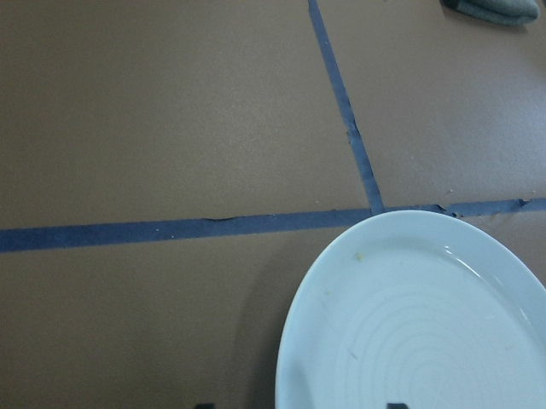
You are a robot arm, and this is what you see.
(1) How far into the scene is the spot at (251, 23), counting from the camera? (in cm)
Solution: I'd estimate 25.7 centimetres.
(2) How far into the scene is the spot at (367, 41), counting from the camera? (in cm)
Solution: I'd estimate 29.0 centimetres.
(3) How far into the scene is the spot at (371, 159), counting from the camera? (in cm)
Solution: I'd estimate 24.6 centimetres.
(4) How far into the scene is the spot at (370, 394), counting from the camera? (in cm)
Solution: I'd estimate 18.3 centimetres.
